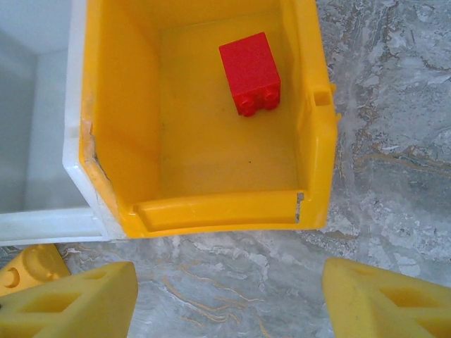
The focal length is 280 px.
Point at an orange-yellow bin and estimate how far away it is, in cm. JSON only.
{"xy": [212, 212], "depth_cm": 15.8}
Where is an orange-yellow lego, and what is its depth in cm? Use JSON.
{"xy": [28, 264], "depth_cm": 18.8}
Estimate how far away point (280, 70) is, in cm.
20.2
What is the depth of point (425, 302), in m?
0.066
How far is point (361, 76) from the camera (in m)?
0.196
